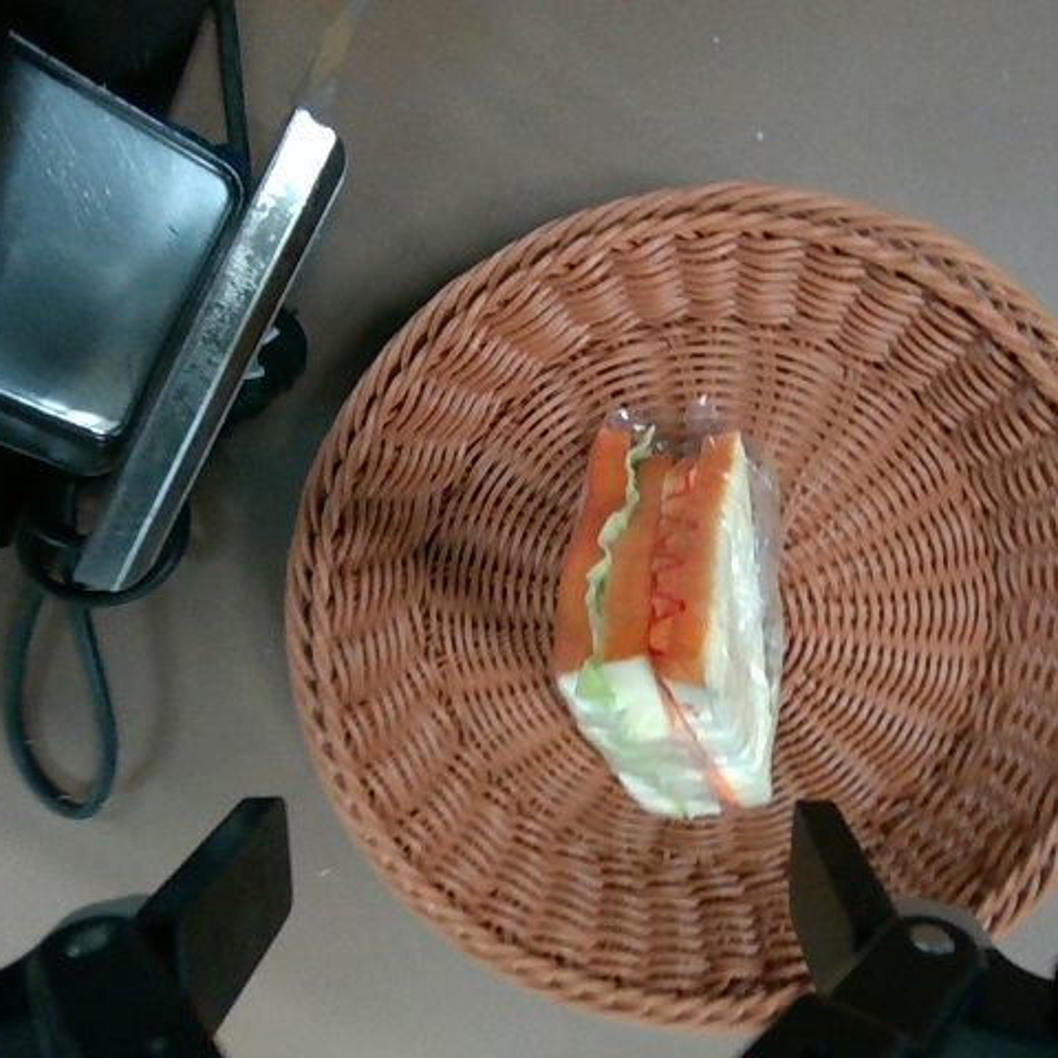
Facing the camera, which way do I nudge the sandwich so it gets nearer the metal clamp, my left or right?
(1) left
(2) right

2

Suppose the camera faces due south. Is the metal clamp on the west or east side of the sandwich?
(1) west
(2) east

2

